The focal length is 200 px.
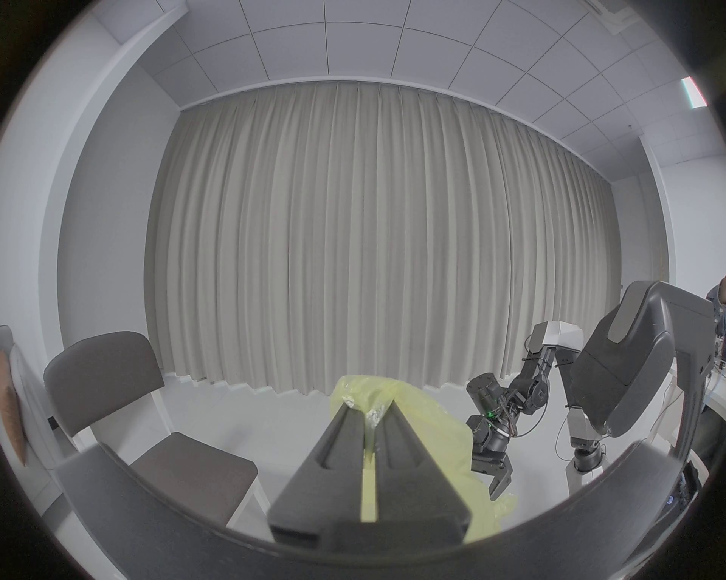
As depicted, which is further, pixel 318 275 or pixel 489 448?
pixel 318 275

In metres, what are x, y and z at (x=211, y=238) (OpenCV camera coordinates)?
(-1.244, -0.431, 1.334)

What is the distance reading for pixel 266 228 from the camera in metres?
1.354

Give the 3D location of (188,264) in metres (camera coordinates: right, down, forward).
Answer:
(-1.465, -0.216, 1.298)

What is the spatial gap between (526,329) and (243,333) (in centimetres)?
243.3

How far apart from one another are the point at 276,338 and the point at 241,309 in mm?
372

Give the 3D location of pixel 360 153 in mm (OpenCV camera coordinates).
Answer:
(-15, -1079, 1335)

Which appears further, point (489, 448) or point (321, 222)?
point (321, 222)

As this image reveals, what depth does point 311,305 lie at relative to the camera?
1.441m

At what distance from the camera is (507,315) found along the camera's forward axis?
1.402 meters

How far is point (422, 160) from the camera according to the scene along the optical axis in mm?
1312

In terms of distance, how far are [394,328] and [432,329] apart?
29.2cm

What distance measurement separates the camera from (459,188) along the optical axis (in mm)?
1328

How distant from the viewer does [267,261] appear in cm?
135.5

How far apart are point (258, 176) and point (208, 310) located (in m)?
1.177

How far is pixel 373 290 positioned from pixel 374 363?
21.83 inches

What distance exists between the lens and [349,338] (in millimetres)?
1406

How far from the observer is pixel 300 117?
4.381 ft

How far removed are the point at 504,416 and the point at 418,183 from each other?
1.503 meters

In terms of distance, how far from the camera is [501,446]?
0.688ft

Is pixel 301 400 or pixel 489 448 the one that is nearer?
pixel 489 448
